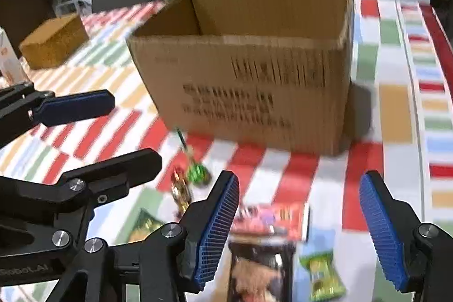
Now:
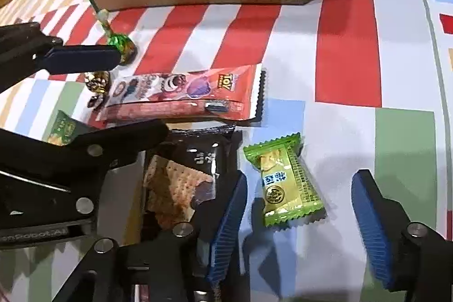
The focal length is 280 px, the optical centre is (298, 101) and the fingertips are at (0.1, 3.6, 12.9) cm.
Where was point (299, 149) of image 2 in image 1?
[332, 259]
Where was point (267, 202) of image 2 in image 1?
[313, 289]
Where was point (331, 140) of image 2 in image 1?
[352, 255]
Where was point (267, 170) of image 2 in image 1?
[314, 270]
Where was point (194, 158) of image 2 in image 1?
[268, 262]
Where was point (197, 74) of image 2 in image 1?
[265, 208]
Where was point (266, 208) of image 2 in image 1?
[313, 293]
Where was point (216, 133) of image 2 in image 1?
[281, 247]
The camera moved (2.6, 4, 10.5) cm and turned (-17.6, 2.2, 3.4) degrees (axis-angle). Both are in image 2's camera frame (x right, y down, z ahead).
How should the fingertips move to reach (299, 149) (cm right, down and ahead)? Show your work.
Match in image 1: (332, 259)
Lens distortion: too large to triangulate
Estimated depth ≈ 15.2 cm
Right of the camera = (x - centre x) · depth / focal length = (299 - 298) · 15.2 / 280 = 0.1 cm
Down from the camera = (y - centre y) · depth / focal length = (149 - 101) · 15.2 / 280 = 2.6 cm
From the fingertips = (right, down, depth) - fingertips = (0.1, 2.6, 15.2) - (0.1, 3.6, 12.9) = (0.0, -1.0, 2.3) cm
Between the fingers? no
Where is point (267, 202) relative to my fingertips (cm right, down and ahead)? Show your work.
Match in image 1: (313, 289)
Lens distortion: too large to triangulate
Estimated depth ≈ 12.8 cm
Right of the camera ≈ -1.5 cm
Down from the camera ≈ 4.9 cm
From the fingertips = (right, down, depth) - fingertips = (-1.5, 4.9, 12.8) - (0.1, 3.6, 12.9) = (-1.6, 1.3, -0.1) cm
Between the fingers? maybe
